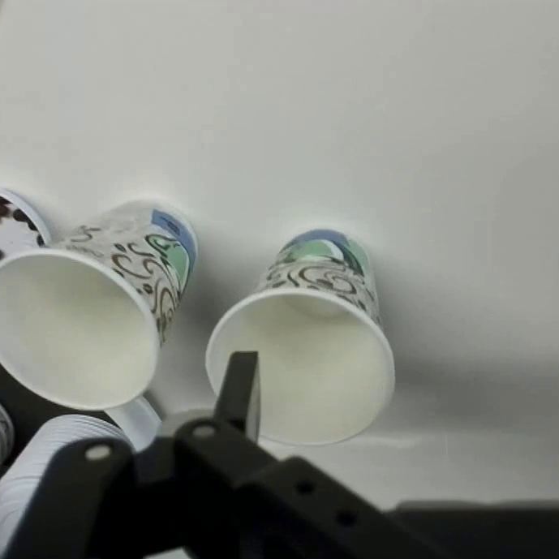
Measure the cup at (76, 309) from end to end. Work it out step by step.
Real size ≈ 10.8 cm
Edge pixels: (43, 397), (114, 209)
Apparent size = √((114 − 43)² + (397 − 209)²) = 201 px
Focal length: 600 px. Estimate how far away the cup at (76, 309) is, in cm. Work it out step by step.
Depth = focal length × real size / apparent size = 600 × 10.8 / 201 = 32.2 cm
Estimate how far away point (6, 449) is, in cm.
43.9
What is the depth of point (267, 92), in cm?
32.9
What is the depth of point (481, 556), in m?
0.084
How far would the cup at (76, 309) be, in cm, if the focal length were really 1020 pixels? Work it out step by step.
Depth = focal length × real size / apparent size = 1020 × 10.8 / 201 = 54.8 cm
